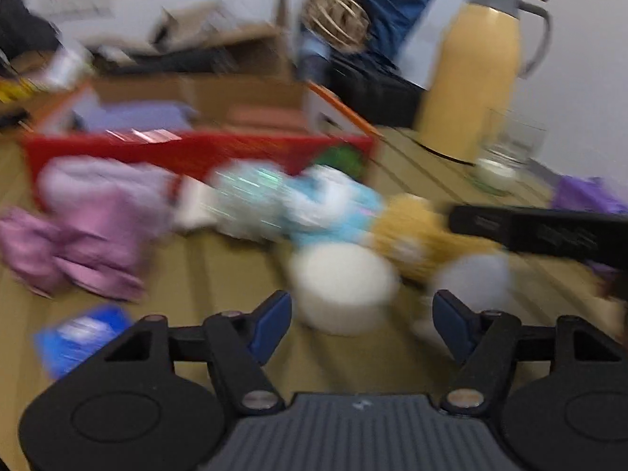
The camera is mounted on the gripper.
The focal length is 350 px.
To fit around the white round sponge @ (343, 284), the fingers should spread 62mm.
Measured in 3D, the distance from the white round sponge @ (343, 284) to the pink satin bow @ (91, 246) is 154mm.
